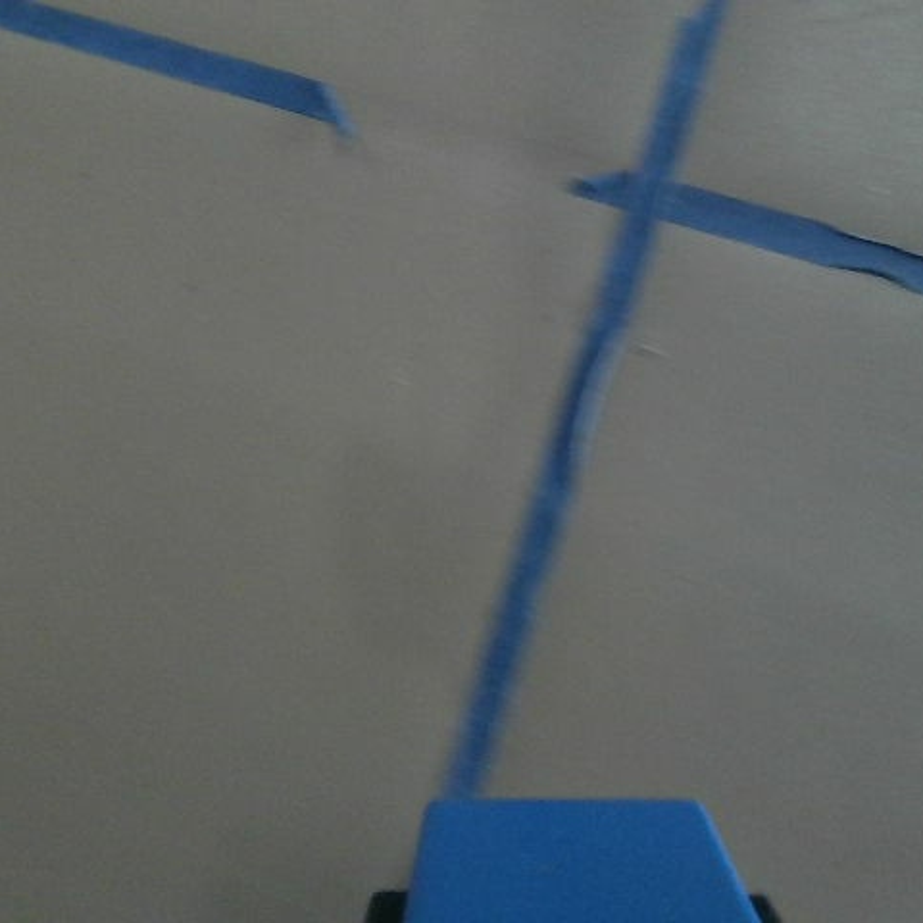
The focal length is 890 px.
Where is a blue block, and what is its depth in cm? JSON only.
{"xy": [497, 860], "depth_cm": 11.4}
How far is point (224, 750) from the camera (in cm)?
23.6
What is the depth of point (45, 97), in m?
0.251
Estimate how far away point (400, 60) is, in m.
0.234
